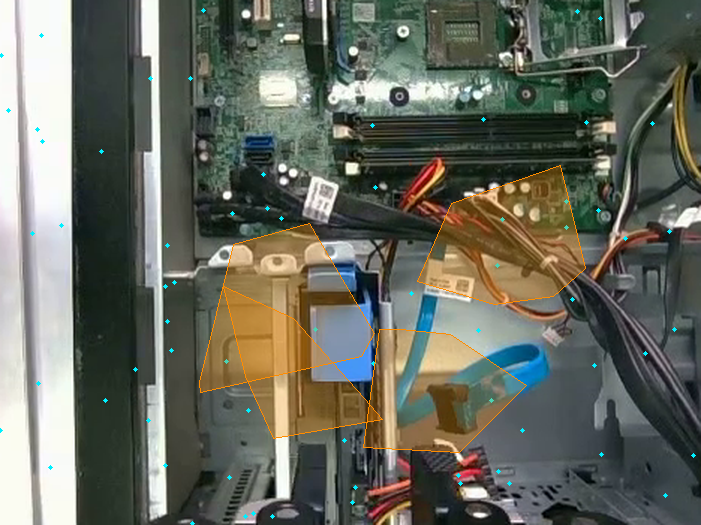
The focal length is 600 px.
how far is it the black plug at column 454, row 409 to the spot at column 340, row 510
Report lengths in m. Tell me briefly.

Roughly 0.065 m in a straight line.

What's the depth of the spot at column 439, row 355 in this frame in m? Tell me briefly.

Looks like 0.367 m.

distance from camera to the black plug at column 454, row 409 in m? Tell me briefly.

The black plug at column 454, row 409 sits about 0.177 m away.

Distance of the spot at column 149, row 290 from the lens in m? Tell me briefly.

Roughly 0.194 m.

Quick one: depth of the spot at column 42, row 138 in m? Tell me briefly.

I'd say 0.365 m.

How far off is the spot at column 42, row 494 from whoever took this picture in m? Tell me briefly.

The camera is 0.361 m from the spot at column 42, row 494.

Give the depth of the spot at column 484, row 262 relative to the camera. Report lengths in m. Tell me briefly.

The spot at column 484, row 262 sits about 0.360 m away.

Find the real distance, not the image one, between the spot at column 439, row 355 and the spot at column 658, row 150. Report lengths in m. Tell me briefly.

The distance is about 0.182 m.

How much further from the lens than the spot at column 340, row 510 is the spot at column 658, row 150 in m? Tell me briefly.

About 0.151 m further away.

